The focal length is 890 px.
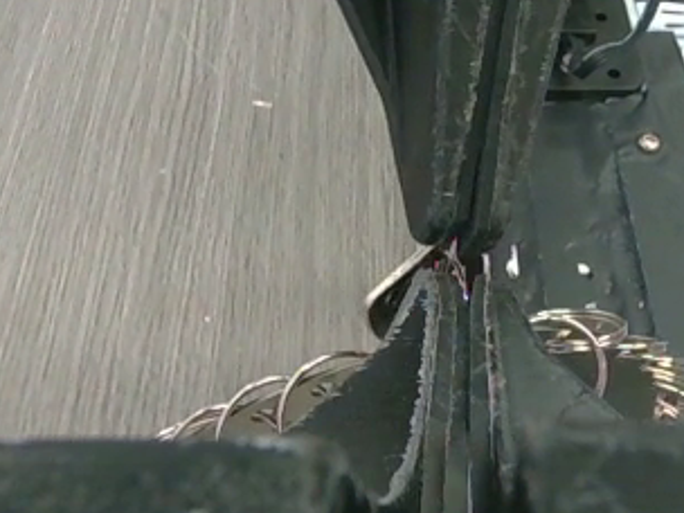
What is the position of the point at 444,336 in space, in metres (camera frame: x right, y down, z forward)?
(0.013, 0.010, 0.114)

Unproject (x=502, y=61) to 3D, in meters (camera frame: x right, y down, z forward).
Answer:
(0.024, -0.029, 0.127)

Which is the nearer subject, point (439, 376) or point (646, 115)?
point (439, 376)

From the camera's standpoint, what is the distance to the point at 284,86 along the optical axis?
0.409m

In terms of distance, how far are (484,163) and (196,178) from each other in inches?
10.30

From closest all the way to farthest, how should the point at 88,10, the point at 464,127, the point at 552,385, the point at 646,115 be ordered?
the point at 552,385 < the point at 464,127 < the point at 646,115 < the point at 88,10

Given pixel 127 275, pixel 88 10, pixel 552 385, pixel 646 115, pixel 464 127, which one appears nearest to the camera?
pixel 552 385

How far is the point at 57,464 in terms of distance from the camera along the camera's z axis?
0.037 meters

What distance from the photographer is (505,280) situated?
344 mm

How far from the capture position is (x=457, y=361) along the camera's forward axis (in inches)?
4.13

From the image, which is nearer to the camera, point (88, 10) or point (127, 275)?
point (127, 275)

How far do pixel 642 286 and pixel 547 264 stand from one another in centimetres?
3.8

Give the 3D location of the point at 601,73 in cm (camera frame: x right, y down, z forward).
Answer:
(12.1, -8.5, 39.6)

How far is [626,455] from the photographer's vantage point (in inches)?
1.32

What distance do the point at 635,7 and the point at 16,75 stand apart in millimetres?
300

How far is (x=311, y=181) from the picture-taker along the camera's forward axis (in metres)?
0.377

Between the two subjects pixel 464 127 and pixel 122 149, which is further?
pixel 122 149

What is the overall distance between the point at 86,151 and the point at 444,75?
0.953 feet

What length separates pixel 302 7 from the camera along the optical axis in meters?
0.440

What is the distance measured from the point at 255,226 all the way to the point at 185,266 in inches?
1.23

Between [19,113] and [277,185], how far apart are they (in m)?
0.121

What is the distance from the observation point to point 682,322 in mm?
325

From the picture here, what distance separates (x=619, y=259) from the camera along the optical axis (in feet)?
1.134
